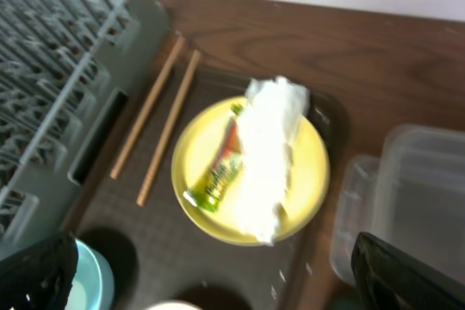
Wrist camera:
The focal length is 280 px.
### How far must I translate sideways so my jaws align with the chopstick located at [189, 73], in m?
Looks like 0.03 m to the left.

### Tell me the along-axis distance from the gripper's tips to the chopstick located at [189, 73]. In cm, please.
Around 36 cm to go.

